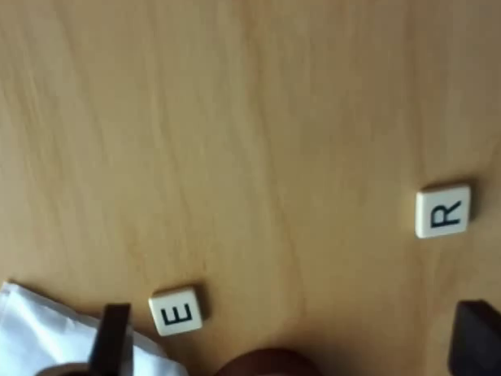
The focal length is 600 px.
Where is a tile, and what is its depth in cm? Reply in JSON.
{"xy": [174, 303], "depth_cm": 23.4}
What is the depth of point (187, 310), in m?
0.235
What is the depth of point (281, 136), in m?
0.208
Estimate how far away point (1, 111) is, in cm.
20.0
